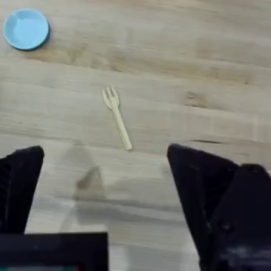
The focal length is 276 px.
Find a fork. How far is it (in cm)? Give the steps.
Location: (116, 117)
Endpoints: (106, 86), (133, 148)
Size in pixels = √((133 − 106)² + (148 − 86)²) = 68 px
Actual size ≈ 11.5 cm
Depth = focal length × actual size ÷ size in pixels = 276 × 11.5 ÷ 68 = 46.7 cm
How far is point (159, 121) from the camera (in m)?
0.47
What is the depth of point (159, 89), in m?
0.48
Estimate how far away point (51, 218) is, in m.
0.43
